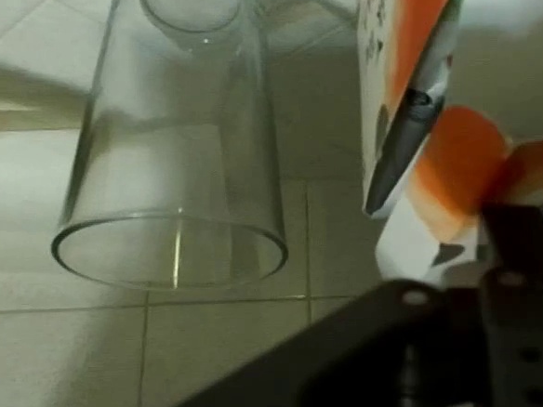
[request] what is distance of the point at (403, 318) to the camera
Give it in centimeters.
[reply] 11.3 cm
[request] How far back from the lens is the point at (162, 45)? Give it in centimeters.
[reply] 29.2 cm
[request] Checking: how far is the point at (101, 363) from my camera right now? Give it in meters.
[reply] 0.474 m
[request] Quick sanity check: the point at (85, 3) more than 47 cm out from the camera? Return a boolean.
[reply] False
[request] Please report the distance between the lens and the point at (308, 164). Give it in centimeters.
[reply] 50.4 cm
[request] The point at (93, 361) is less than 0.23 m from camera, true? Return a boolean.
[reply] False
